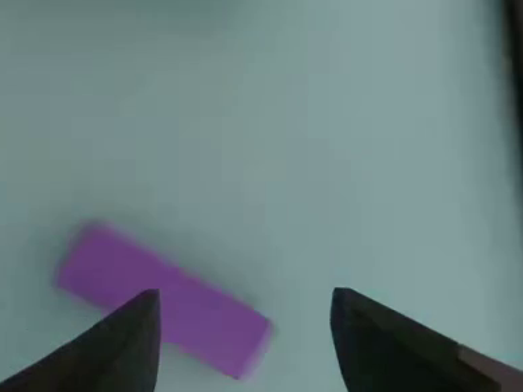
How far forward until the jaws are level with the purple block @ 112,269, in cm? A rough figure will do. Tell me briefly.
About 4 cm along the axis.
